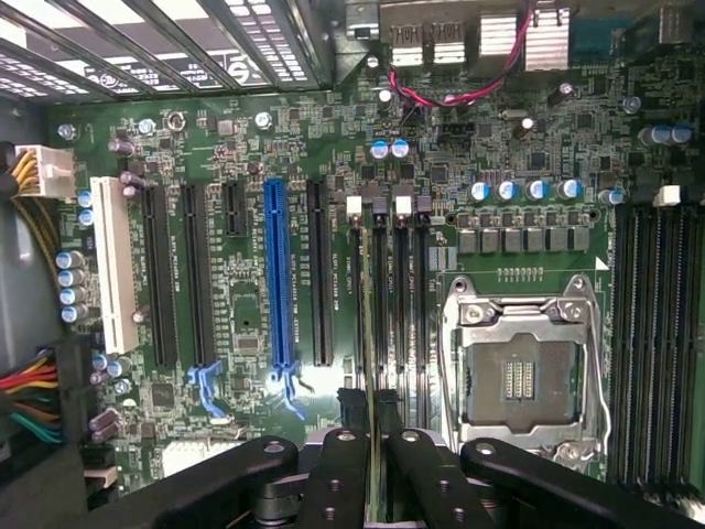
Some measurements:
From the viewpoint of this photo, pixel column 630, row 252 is 0.201 meters away.
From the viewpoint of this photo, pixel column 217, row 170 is 0.214 meters away.
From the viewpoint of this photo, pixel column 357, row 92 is 0.206 meters away.
